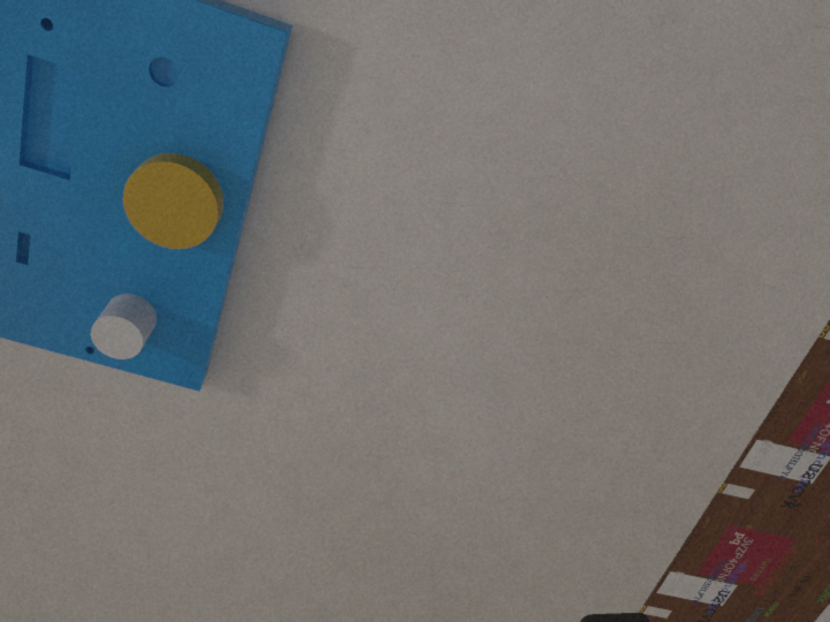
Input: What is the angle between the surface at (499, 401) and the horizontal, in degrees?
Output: 0
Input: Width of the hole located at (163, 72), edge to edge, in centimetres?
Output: 1.3
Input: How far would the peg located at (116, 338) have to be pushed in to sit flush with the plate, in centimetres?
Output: 2.3
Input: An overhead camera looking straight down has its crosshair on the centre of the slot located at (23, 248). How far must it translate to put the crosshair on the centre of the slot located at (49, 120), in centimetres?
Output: 7.3
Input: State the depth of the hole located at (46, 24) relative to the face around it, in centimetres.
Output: 0.9
